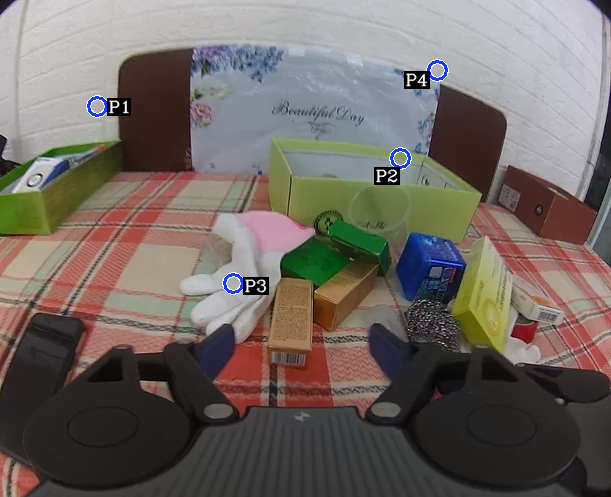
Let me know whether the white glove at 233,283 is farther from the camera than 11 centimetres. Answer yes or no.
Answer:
Yes.
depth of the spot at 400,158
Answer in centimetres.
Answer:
44.7
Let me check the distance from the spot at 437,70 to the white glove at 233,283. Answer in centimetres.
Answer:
56.7
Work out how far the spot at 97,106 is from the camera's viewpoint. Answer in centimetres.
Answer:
42.4
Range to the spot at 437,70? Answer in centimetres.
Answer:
44.0
